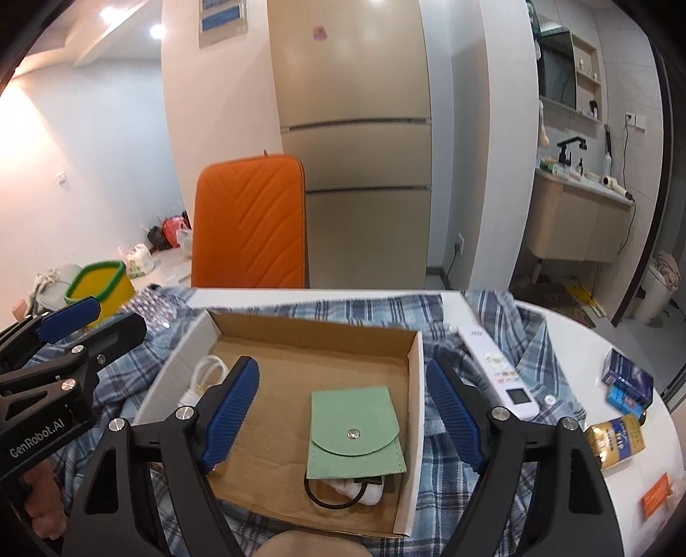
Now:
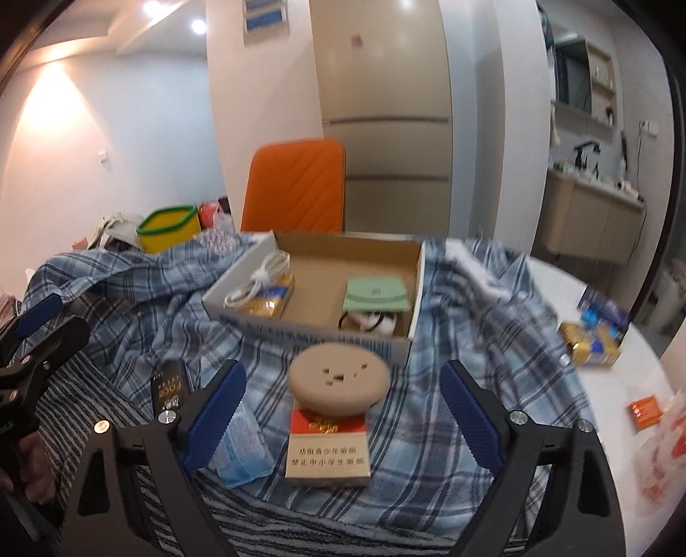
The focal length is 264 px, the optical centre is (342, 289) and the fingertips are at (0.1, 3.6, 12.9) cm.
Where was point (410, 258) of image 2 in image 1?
[398, 347]
